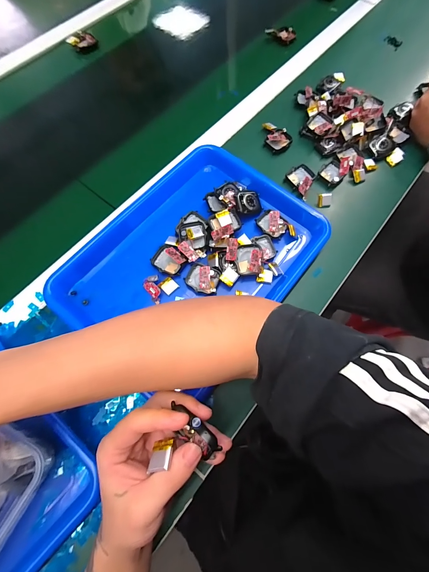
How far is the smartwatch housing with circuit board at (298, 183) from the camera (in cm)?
42.1
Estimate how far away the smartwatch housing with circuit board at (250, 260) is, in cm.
35.2
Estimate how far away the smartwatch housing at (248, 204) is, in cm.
38.5
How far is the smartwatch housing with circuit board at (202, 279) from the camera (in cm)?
35.1
